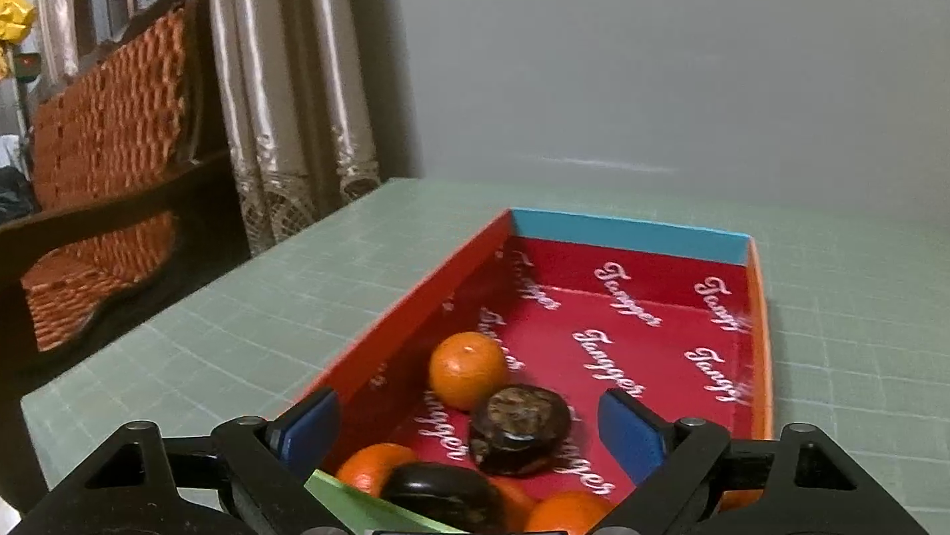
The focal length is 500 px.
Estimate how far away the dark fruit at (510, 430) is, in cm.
22.5
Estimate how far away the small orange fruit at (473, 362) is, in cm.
24.7
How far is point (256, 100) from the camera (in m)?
0.611
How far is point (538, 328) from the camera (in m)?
0.316
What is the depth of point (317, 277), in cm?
41.9
